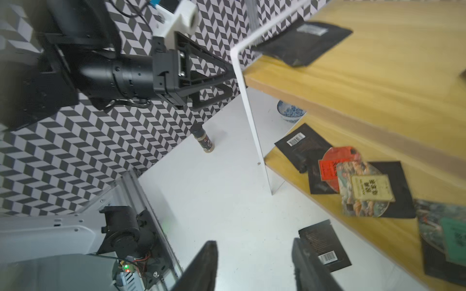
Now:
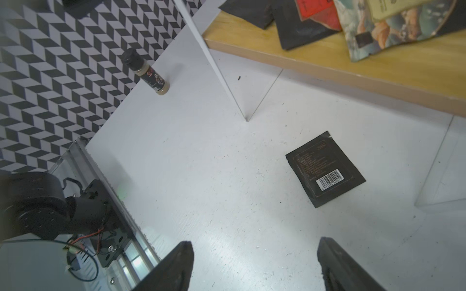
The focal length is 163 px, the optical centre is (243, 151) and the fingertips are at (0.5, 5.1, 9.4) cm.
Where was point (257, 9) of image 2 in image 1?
[298, 158]
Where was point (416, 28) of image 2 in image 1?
[372, 211]
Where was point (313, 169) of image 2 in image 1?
[317, 246]
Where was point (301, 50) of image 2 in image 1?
[318, 196]
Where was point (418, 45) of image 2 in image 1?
[373, 218]
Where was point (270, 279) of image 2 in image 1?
out of view
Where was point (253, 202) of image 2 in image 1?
[271, 261]
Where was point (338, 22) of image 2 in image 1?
[339, 191]
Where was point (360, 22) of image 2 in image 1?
[349, 197]
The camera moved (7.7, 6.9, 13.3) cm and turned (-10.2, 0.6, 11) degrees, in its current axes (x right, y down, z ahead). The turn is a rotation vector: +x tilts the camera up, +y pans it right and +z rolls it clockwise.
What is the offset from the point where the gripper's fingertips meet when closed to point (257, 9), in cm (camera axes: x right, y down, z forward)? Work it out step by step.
Match in image 1: (298, 158)
Lens distortion: small, but non-square pixels can throw off triangulation
Depth by eye ≈ 16.2 cm
Right of the camera ≈ 1.4 cm
Down from the camera ≈ -13.3 cm
Offset = (right, down, depth) − fingertips = (1.4, -13.3, 16.2) − (0.5, 5.1, 9.4) = (0.9, -18.4, 6.8) cm
Is that point where the fingertips would close? no
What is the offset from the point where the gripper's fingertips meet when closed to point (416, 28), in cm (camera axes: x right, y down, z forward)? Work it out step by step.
Match in image 1: (372, 211)
Lens distortion: small, but non-square pixels can throw off triangulation
Depth by eye ≈ 10.4 cm
Right of the camera ≈ 11.0 cm
Down from the camera ≈ -7.4 cm
Offset = (right, down, depth) − fingertips = (11.0, -7.4, 10.4) − (0.5, 5.1, 9.4) = (10.5, -12.5, 1.0) cm
Is that point where the fingertips would close? no
